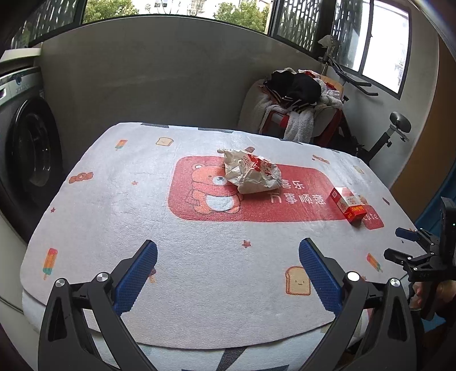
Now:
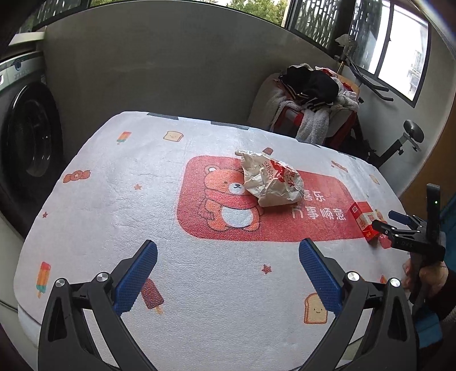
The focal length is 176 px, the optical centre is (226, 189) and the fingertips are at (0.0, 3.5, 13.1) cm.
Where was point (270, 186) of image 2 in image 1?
[247, 175]
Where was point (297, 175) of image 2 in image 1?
[274, 166]
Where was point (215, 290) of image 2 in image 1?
[201, 261]
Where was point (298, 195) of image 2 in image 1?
[276, 183]
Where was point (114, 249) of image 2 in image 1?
[115, 231]
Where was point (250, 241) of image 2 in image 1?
[231, 221]
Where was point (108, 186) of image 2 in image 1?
[109, 183]
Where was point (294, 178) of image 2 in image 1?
[271, 168]
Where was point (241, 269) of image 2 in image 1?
[223, 244]
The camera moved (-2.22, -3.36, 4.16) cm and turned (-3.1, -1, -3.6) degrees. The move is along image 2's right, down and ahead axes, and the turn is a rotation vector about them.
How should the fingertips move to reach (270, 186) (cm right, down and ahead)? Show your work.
In image 1: (247, 175)
Lens distortion: small
Corrected for the turn = (247, 175) rotated by (3.1, 1, 3.6) degrees = (251, 167)
Shift in x = 251 − 270 = -19 px
Pixels from centre = 251 − 226 = 25 px
Depth = (focal length × move right − pixels from centre × move ahead) ÷ shift = (176 × (-2.22) − 25 × 4.16) ÷ (-19) = (-390.72 − 104) ÷ (-19) = -494.72 ÷ (-19) = 26.0 cm
Right of the camera = (x − centre x) × depth ÷ focal length = (270 − 226) × 26.0 ÷ 176 = 6.5 cm
Down from the camera = (y − centre y) × depth ÷ focal length = (186 − 189) × 26.0 ÷ 176 = -0.4 cm
Offset = (right, down, depth) − fingertips = (6.5, -0.4, 26.0) − (0.0, 3.5, 13.1) = (6.5, -3.9, 12.9) cm
If I closed now, would that point be between the fingertips? no
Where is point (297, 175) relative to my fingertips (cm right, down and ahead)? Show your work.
In image 1: (274, 166)
Lens distortion: too large to triangulate
Depth by eye ≈ 29.9 cm
Right of the camera ≈ 12.8 cm
Down from the camera ≈ -2.6 cm
Offset = (right, down, depth) − fingertips = (12.8, -2.6, 29.9) − (0.0, 3.5, 13.1) = (12.8, -6.1, 16.8) cm
If I closed now, would that point be between the fingertips? no
